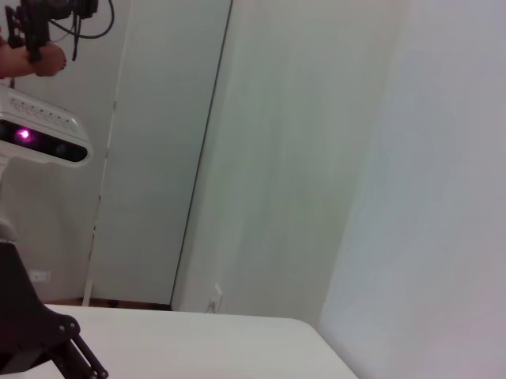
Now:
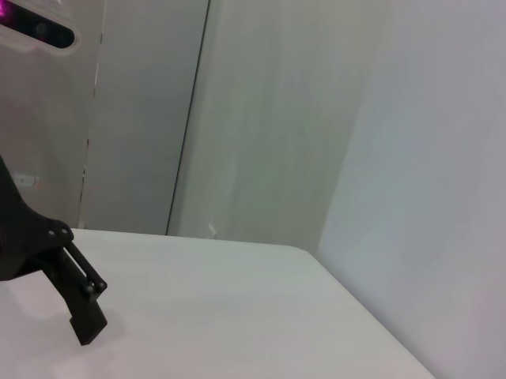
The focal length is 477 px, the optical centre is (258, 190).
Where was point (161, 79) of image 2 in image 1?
[172, 143]
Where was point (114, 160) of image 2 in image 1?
[124, 219]
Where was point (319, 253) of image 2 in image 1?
[319, 323]
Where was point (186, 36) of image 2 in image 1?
[197, 104]
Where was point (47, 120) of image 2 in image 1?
[62, 182]
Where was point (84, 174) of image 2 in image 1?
[95, 233]
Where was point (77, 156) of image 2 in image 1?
[89, 216]
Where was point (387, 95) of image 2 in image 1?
[382, 174]
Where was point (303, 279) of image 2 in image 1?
[303, 352]
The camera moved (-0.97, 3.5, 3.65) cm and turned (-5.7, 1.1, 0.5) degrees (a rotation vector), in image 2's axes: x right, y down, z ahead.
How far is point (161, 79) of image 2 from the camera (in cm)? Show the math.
Same point in image 1: (172, 143)
Lens distortion: small
With the camera's turn undone = (172, 143) rotated by (5.7, -1.1, -0.5) degrees = (161, 95)
Disparity in y = 95 - 79 = 16 px
Pixels from centre = 95 - 190 = -95 px
Depth = (focal length · move down - pixels from centre · move ahead) / disparity = (477 · 3.5 - (-95) · 3.65) / 16 = (1669.5 - (-346.75)) / 16 = 2016.25 / 16 = 126.0 cm
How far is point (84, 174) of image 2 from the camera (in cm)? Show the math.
Same point in image 1: (95, 233)
Lens distortion: small
With the camera's turn undone = (95, 233) rotated by (5.7, -1.1, -0.5) degrees = (86, 187)
Disparity in y = 187 - 174 = 13 px
Pixels from centre = 187 - 190 = -3 px
Depth = (focal length · move down - pixels from centre · move ahead) / disparity = (477 · 3.5 - (-3) · 3.65) / 13 = (1669.5 - (-10.95)) / 13 = 1680.45 / 13 = 129.3 cm
